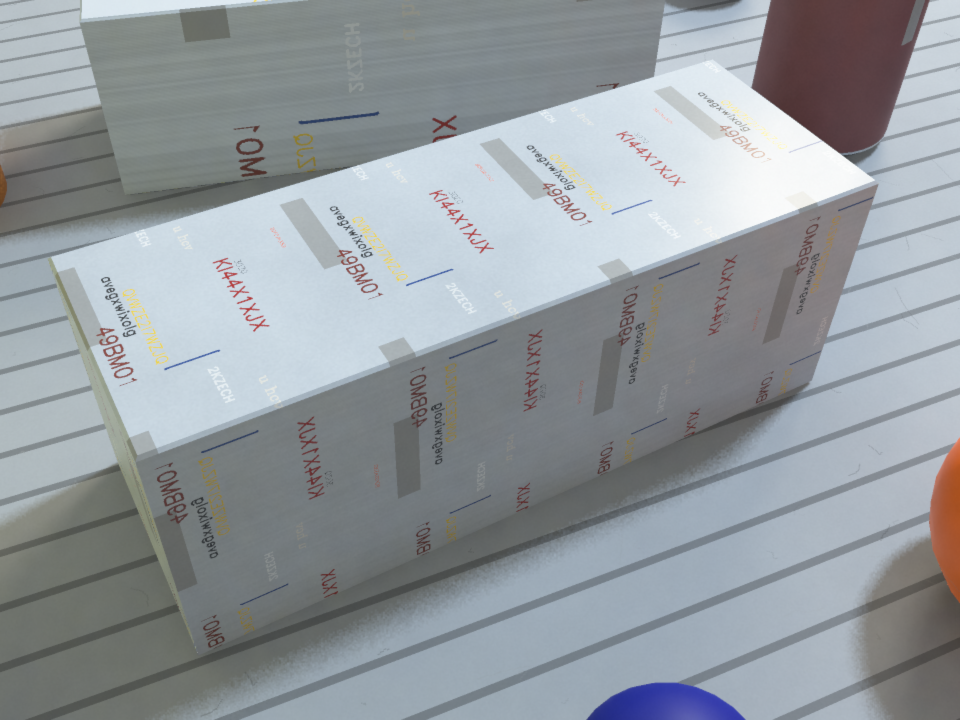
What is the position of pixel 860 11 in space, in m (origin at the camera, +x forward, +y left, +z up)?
(0.363, -0.127, 0.116)

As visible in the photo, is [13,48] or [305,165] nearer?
[305,165]

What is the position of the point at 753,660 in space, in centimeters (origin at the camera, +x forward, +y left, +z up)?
(26.1, -6.6, -7.2)

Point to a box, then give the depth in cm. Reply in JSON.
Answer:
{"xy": [455, 332], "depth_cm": 23.3}

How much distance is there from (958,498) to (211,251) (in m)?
0.180

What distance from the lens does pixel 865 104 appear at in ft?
1.276

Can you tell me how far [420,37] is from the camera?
0.369 m

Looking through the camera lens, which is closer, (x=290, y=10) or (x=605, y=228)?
(x=605, y=228)

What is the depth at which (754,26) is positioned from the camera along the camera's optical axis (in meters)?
0.479

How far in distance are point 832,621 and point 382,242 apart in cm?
14.4

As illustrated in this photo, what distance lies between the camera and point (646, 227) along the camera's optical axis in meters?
0.259

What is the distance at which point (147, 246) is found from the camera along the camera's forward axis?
0.251 meters

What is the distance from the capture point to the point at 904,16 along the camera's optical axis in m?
0.367

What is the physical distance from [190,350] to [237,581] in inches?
2.22

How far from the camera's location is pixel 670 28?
47.7 centimetres

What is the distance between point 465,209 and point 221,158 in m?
0.153

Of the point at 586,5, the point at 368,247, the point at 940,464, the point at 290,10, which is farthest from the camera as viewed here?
the point at 586,5

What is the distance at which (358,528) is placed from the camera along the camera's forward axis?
0.846ft
